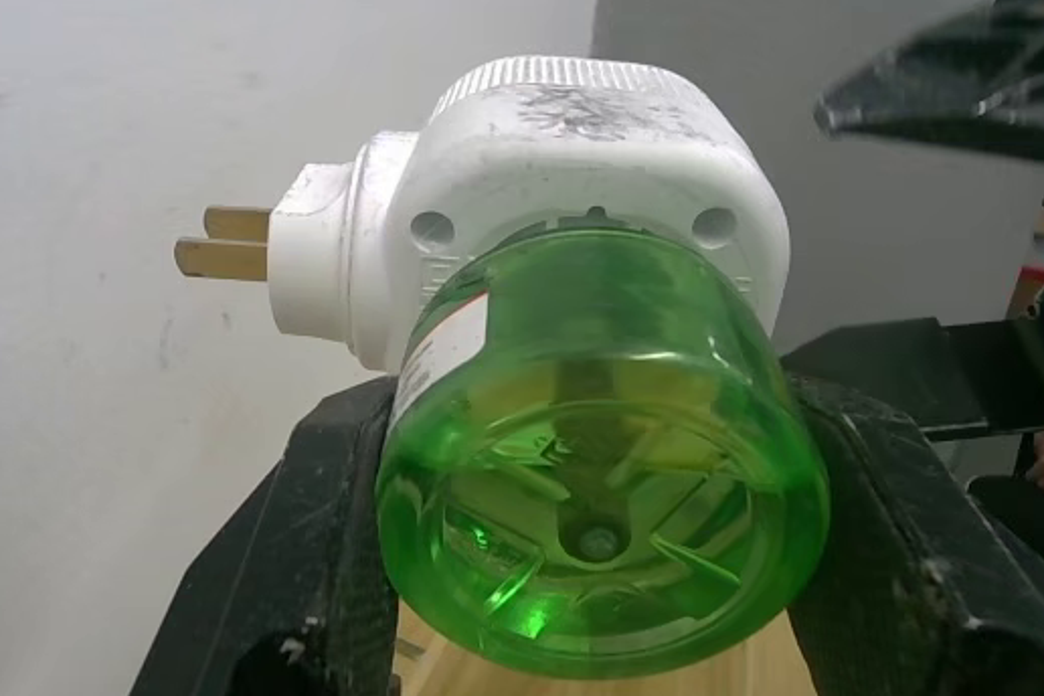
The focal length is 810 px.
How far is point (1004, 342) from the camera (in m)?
0.163
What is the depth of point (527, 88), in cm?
9.8
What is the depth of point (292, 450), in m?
0.075
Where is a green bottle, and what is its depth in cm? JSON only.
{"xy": [603, 506], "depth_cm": 7.3}
